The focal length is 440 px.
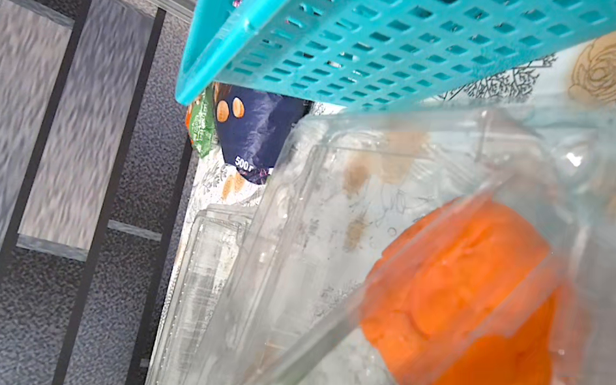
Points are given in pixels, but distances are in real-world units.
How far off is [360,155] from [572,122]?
0.443 feet

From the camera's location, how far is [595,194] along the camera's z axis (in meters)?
0.132

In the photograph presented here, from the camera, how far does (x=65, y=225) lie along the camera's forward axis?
0.622 meters

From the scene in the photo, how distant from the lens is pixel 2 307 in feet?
1.876

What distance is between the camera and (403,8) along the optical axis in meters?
0.140

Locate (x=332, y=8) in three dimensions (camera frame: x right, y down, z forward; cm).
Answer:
(0.9, -5.3, 14.4)

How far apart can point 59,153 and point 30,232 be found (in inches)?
4.14

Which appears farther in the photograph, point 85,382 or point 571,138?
point 85,382

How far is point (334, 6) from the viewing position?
14.2cm

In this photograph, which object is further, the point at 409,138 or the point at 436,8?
the point at 409,138

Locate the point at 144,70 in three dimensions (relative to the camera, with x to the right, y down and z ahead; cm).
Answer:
(-23.8, -16.4, 70.7)

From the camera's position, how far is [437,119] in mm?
213

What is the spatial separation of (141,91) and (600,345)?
2.276 feet

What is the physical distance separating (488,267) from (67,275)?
2.058 ft

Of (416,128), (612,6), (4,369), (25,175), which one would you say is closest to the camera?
(612,6)

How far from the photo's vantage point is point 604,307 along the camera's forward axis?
11.8 cm

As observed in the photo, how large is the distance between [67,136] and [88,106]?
0.049 m

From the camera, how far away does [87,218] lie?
0.636 meters

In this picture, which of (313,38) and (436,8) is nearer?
(436,8)

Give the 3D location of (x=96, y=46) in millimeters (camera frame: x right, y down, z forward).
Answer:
(-292, -187, 680)

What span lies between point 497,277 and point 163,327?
20.98 inches

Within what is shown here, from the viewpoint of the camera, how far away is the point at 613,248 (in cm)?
12.2

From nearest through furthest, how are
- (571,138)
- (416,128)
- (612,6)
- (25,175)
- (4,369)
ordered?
(612,6) → (571,138) → (416,128) → (4,369) → (25,175)
